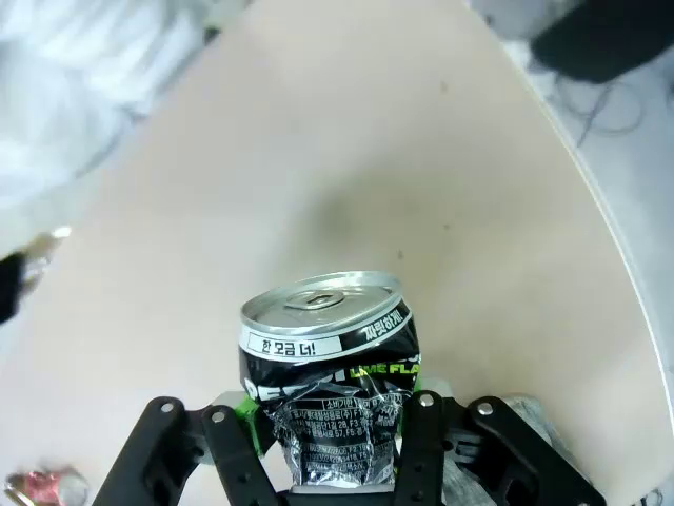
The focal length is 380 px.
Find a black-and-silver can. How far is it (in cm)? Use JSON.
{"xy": [329, 345], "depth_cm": 10.8}
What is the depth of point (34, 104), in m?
0.239
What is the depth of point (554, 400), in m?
0.253
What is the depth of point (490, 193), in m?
0.220
